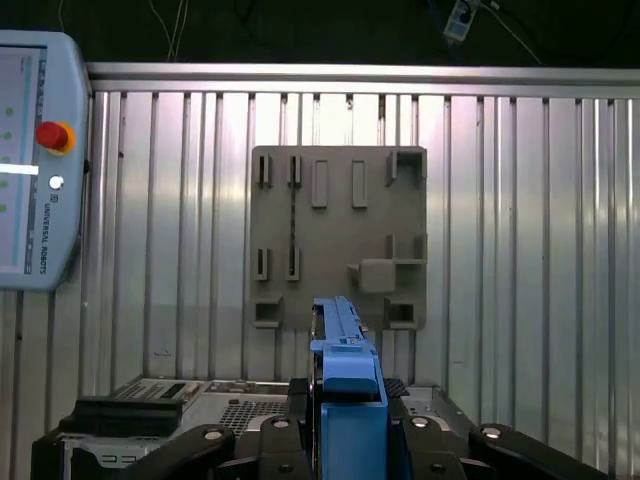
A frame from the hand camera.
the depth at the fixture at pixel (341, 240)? 470 mm
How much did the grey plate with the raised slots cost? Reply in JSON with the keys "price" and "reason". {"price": null, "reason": "I can't tell what the plate cost from a photo."}
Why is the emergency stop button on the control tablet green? The emergency stop button isn't green; it's red.
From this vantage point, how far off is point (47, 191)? 446 mm
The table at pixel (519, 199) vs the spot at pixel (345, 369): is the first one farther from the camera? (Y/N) Y
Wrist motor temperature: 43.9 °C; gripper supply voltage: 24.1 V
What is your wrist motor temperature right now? My wrist motor temperature reads 43.9 °C.
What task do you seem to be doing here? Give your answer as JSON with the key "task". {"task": "holding a blue part in the gripper, perhaps to place it on the grey plate or in the metal case"}
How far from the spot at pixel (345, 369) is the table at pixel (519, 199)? 429 mm
